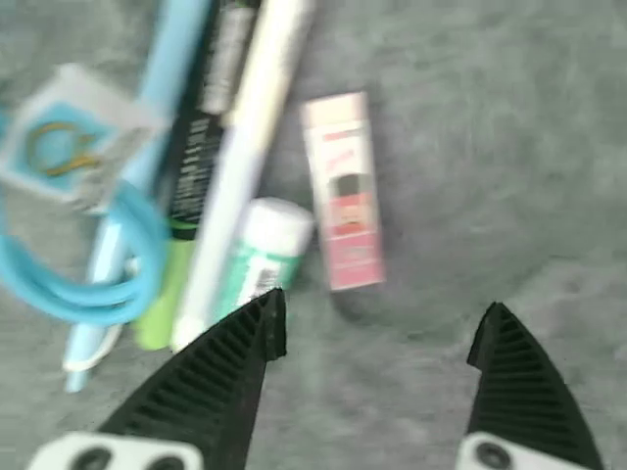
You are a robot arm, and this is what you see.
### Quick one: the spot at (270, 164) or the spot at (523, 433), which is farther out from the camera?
Depth comparison of the spot at (523, 433) and the spot at (270, 164): the farther is the spot at (270, 164).

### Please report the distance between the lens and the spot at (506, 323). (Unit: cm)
The camera is separated from the spot at (506, 323) by 11.3 cm.

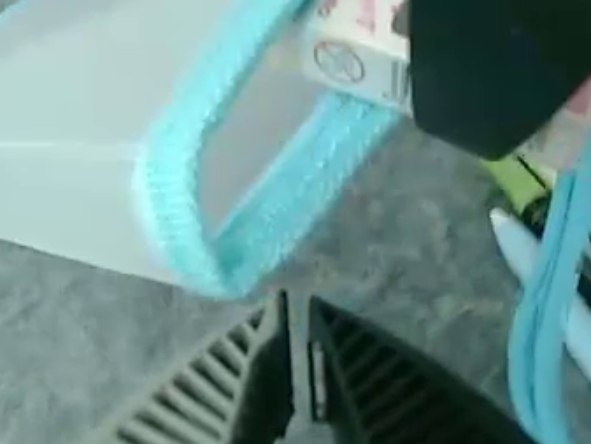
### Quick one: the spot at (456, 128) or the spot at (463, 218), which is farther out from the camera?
Depth comparison of the spot at (463, 218) and the spot at (456, 128): the farther is the spot at (463, 218).

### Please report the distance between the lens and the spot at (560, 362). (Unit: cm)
The camera is separated from the spot at (560, 362) by 21.0 cm.

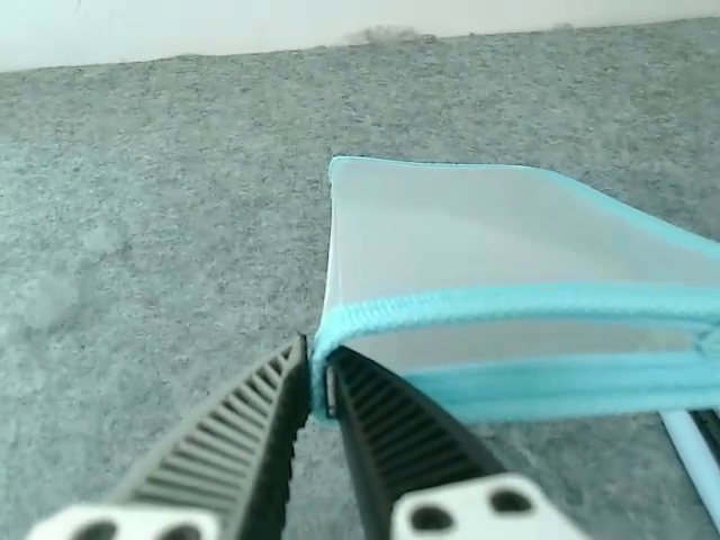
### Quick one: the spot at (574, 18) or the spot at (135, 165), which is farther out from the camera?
Depth comparison of the spot at (135, 165) and the spot at (574, 18): the farther is the spot at (574, 18).

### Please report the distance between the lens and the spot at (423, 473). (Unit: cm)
The camera is separated from the spot at (423, 473) by 8.4 cm.

